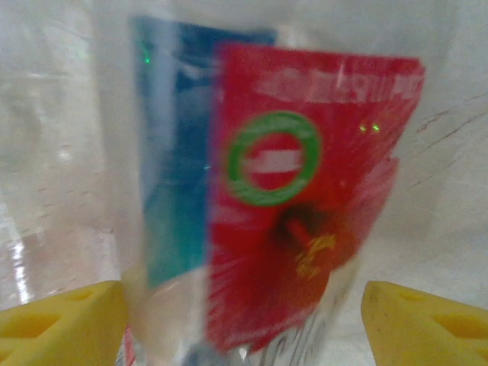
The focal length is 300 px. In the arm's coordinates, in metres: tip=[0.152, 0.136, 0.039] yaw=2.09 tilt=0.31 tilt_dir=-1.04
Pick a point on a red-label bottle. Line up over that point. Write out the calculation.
Red-label bottle: at (305, 198)
Spot straight below the gripper: (267, 242)
Error right in the picture ≈ 0.015 m
Error up in the picture ≈ 0.039 m
Picture right, in the arm's axes = (cos(yaw), sin(yaw)) = (cos(2.09), sin(2.09)) = (-0.496, 0.868)
Picture up, in the arm's axes = (-sin(yaw), cos(yaw)) = (-0.868, -0.496)
Move = error right × picture right + error up × picture up = 0.015 × (-0.496, 0.868) + 0.039 × (-0.868, -0.496) = (-0.041, -0.006) m
Target = tip + move = (0.152, 0.136) + (-0.041, -0.006) = (0.111, 0.130) m
Length of the move = √((-0.041)² + (-0.006)²) = 0.041 m
Lined up before moving (within 0.02 m)? 0.041 ≥ 0.02, so no
